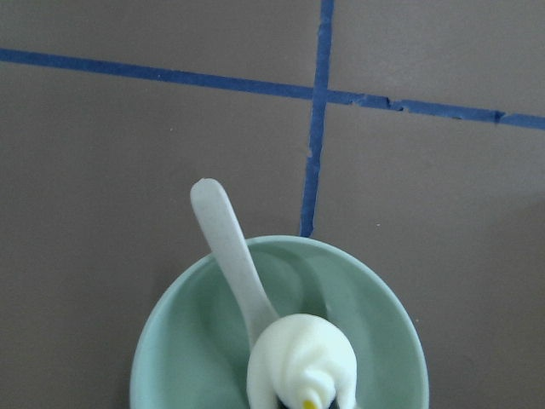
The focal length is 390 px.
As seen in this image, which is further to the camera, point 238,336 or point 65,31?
point 65,31

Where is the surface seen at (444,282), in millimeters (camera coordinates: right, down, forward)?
(117, 54, 270)

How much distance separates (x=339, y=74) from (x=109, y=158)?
0.563 ft

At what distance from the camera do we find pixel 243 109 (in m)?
0.277

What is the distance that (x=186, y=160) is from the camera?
0.269 m

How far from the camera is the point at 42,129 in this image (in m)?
0.268

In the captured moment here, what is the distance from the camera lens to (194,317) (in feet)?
0.814

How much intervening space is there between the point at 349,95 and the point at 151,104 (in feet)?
0.461

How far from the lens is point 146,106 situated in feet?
0.902

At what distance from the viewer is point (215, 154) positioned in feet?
0.887

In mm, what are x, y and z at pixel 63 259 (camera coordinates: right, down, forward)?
(-137, 37, 256)

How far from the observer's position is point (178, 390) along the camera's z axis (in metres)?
0.239

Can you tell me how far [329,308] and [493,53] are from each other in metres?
0.225

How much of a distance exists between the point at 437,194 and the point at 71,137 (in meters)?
0.255

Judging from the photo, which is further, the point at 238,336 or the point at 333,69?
the point at 333,69

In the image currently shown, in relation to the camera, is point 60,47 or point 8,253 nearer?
point 8,253

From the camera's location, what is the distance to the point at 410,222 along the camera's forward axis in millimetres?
273

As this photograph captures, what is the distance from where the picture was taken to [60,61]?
0.278 m

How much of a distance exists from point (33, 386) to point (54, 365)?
1.7cm

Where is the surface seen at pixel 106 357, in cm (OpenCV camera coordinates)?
(-10.7, 9.9, 25.2)

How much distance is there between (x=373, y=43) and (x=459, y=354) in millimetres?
226
